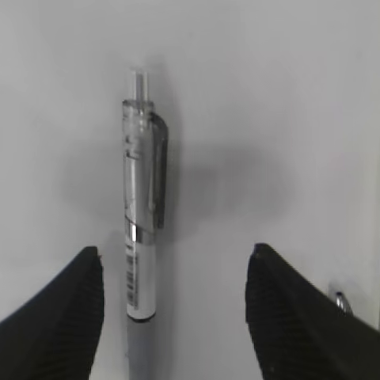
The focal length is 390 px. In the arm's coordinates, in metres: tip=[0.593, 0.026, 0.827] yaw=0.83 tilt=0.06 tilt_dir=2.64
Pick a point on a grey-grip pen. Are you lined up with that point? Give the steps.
Grey-grip pen: pixel (140, 230)
Going straight down, the gripper lands at: (172, 209)
Gap right in the picture ≈ -0.011 m
Gap up in the picture ≈ -0.004 m
Picture right, in the arm's axes = (cos(yaw), sin(yaw)) = (cos(0.83), sin(0.83)) = (0.675, 0.738)
Picture up, in the arm's axes = (-sin(yaw), cos(yaw)) = (-0.738, 0.675)
Move = gap right · picture right + gap up · picture up = -0.011 · (0.675, 0.738) + (-0.004) · (-0.738, 0.675) = (-0.004, -0.011) m
Target = tip + move = (0.593, 0.026) + (-0.004, -0.011) = (0.589, 0.015) m
Length of the move = √((-0.004)² + (-0.011)²) = 0.012 m
Lined up (within 0.02 m)? 0.012 < 0.02, so yes
